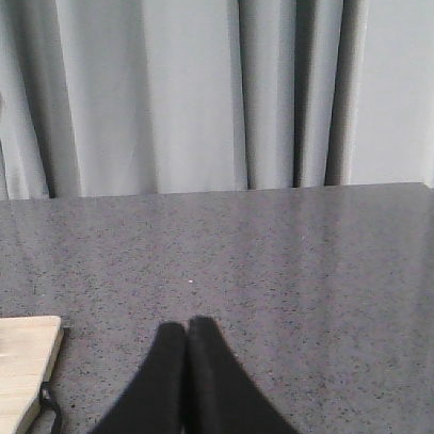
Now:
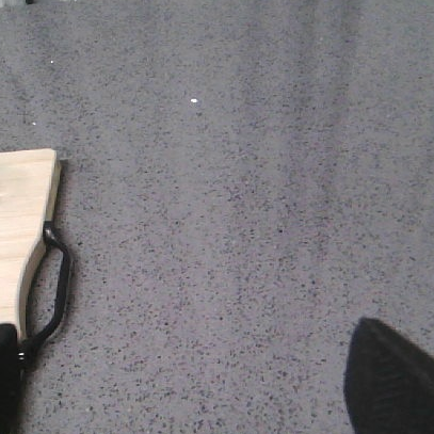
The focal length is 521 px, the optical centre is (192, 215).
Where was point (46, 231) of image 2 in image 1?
[42, 391]
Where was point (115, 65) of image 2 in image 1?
[122, 249]
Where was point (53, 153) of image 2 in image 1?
[59, 320]
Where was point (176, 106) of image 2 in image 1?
[174, 285]
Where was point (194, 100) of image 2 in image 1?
[190, 281]
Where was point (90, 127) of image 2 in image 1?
[94, 300]
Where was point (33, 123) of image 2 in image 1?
[42, 294]
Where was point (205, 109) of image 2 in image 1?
[200, 289]
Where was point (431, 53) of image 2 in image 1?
[399, 254]
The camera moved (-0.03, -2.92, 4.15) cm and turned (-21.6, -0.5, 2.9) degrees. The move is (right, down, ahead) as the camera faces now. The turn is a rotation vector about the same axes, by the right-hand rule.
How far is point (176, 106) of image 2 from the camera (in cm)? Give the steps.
Match in image 1: (174, 285)
Lens distortion: small
Without the rotation = (174, 285) rotated by (21.6, 0.5, -2.9) degrees = (177, 86)
Shift in y = 86 - 106 = -20 px
Pixels from centre = 86 - 215 = -129 px
Depth = (focal length * move down - pixels from centre * move ahead) / shift = (521 * (-2.92) - (-129) * 4.15) / (-20) = (-1521.32 - (-535.35)) / (-20) = -985.97 / (-20) = 49.3 cm
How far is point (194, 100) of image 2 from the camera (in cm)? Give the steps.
Match in image 1: (190, 281)
Lens distortion: small
Without the rotation = (190, 281) rotated by (21.6, 0.5, -2.9) degrees = (193, 81)
Shift in y = 81 - 100 = -19 px
Pixels from centre = 81 - 215 = -134 px
Depth = (focal length * move down - pixels from centre * move ahead) / shift = (521 * (-2.92) - (-134) * 4.15) / (-19) = (-1521.32 - (-556.1)) / (-19) = -965.22 / (-19) = 50.8 cm
